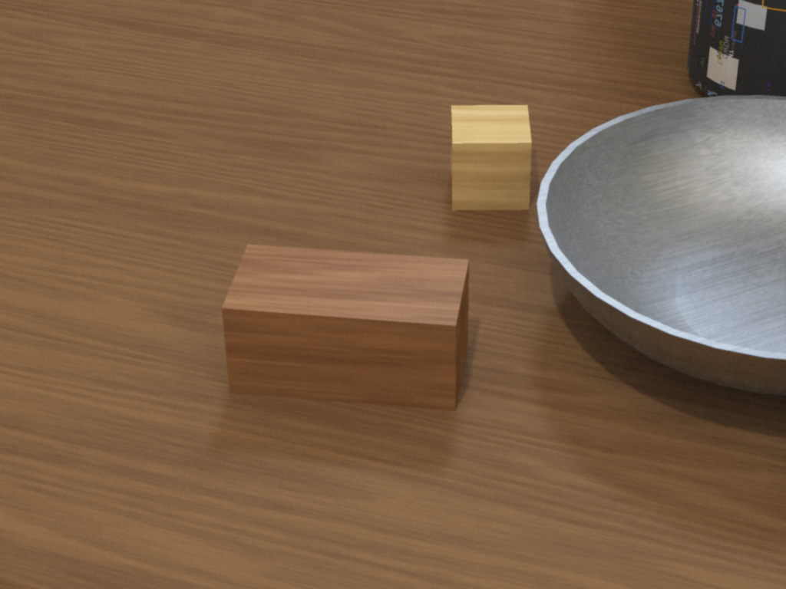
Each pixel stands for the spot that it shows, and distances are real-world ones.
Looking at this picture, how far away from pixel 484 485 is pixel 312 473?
0.055m

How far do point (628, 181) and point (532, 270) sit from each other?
51 mm

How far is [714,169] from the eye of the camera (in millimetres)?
636

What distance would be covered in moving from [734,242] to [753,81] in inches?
4.05

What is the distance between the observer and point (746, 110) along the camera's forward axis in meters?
0.635

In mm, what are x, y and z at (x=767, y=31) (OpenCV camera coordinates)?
(154, -109, 678)

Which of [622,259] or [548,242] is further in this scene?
[622,259]

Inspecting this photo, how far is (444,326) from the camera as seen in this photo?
529mm

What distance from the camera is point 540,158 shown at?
26.91 inches

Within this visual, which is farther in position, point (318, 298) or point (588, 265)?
point (588, 265)

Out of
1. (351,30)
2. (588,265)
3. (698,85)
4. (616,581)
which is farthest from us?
(351,30)

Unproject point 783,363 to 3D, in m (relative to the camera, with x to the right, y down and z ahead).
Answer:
(0.119, 0.021, 0.500)

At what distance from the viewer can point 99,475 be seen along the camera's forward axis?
52.4cm

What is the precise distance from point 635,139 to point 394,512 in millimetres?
197

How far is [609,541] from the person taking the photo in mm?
496

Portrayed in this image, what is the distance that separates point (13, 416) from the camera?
550 millimetres

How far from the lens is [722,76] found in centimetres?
70.2
